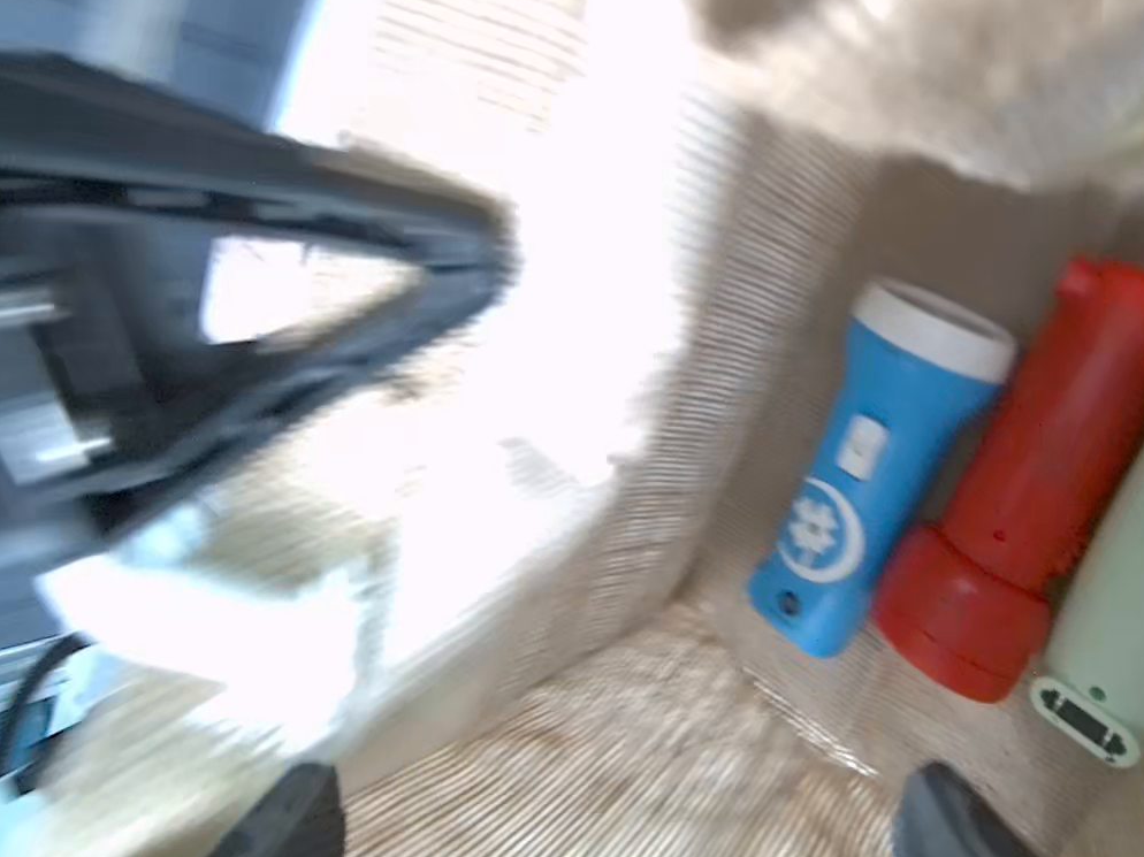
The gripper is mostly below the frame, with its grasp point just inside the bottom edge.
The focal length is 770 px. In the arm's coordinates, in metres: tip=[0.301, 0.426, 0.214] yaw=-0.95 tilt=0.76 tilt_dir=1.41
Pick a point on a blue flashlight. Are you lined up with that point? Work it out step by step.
Blue flashlight: pixel (872, 468)
Where the gripper would land, going straight down: (945, 573)
Gap right in the image ~ -0.025 m
Gap up in the image ~ 0.027 m
Image right, in the arm's axes = (cos(yaw), sin(yaw)) = (cos(-0.95), sin(-0.95)) = (0.582, -0.813)
Image up, in the arm's axes = (-sin(yaw), cos(yaw)) = (0.813, 0.582)
Move = gap right * image right + gap up * image up = -0.025 * (0.582, -0.813) + 0.027 * (0.813, 0.582) = (0.007, 0.036) m
New position = tip + move = (0.301, 0.426) + (0.007, 0.036) = (0.308, 0.462) m
Length of the move = sqrt(0.007**2 + 0.036**2) = 0.037 m
Lined up (within 0.02 m)? 0.037 >= 0.02, so no
